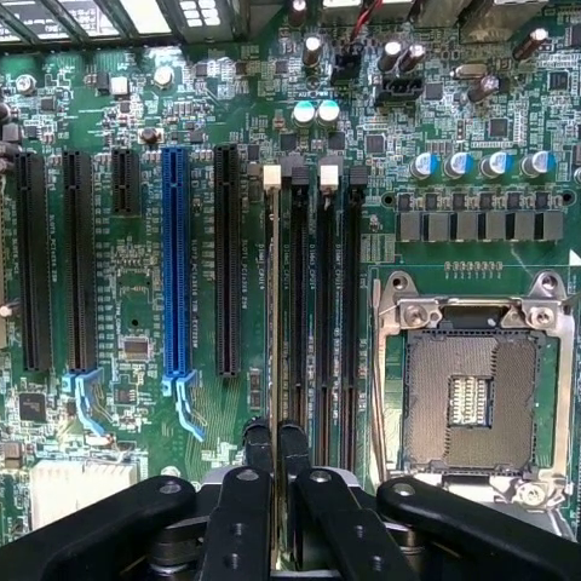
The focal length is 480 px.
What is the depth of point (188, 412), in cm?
19.1
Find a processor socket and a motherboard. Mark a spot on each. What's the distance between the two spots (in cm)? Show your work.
Processor socket: at (473, 401), depth ≈ 18.9 cm
Motherboard: at (136, 304), depth ≈ 20.1 cm
Difference in the image plane ≈ 14.2 cm
Depth difference = 20.1 - 18.9 = 1.2 cm
Distance = √(difference in the image plane² + depth difference²) = √(14.2² + 1.2²) = 14.3 cm
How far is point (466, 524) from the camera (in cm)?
8.8
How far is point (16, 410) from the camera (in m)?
0.210
